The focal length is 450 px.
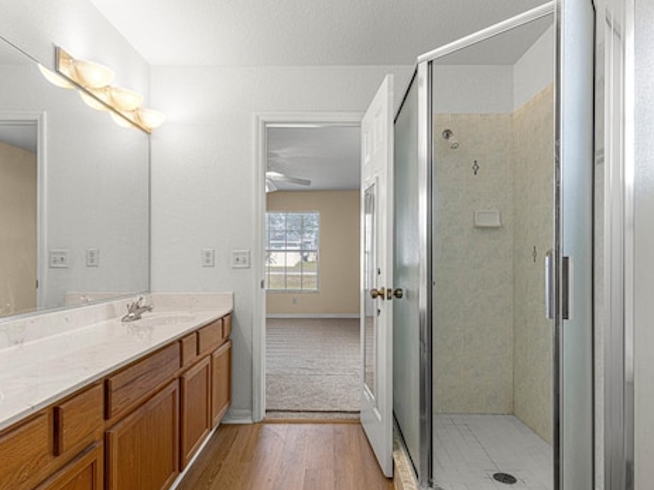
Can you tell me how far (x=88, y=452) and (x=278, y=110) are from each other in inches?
94.6

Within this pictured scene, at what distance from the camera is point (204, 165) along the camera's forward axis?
315 centimetres

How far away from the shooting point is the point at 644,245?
1410 millimetres

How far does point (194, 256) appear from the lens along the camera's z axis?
3132 mm

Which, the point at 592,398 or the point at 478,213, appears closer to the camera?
the point at 592,398

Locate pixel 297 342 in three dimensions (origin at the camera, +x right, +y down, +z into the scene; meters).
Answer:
(-0.40, 1.32, 6.09)

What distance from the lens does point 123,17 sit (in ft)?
8.42

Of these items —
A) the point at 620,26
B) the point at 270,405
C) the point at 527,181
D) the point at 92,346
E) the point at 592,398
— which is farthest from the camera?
the point at 270,405

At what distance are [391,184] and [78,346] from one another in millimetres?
1582

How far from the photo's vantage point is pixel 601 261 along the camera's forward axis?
1544 mm

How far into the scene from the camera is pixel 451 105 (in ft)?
10.2

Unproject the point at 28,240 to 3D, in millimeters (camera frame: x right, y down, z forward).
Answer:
(-1249, -17, 1914)

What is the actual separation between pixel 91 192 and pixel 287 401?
6.76 ft

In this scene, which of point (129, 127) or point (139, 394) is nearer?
point (139, 394)

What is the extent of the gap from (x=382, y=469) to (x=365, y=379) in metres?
0.64

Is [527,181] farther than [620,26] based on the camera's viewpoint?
Yes

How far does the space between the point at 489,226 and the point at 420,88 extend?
4.15 feet

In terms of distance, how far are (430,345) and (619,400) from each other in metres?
0.78

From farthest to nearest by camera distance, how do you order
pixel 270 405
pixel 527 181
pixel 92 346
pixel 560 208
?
1. pixel 270 405
2. pixel 527 181
3. pixel 92 346
4. pixel 560 208

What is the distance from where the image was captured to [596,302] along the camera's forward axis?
1.48 metres

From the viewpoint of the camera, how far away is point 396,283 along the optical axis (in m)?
2.68

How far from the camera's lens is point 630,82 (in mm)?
1417

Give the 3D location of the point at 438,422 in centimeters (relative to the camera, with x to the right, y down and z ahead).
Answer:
(73, 116, 291)
